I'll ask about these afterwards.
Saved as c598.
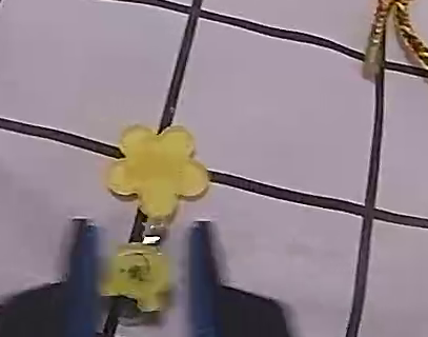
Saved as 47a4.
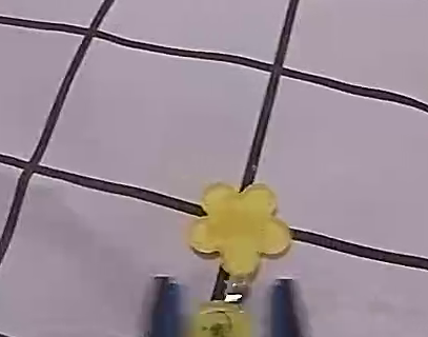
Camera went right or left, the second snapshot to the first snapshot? Right
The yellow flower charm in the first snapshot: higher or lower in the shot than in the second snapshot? Higher
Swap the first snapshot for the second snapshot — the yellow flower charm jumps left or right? Right
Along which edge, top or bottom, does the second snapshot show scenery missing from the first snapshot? Top
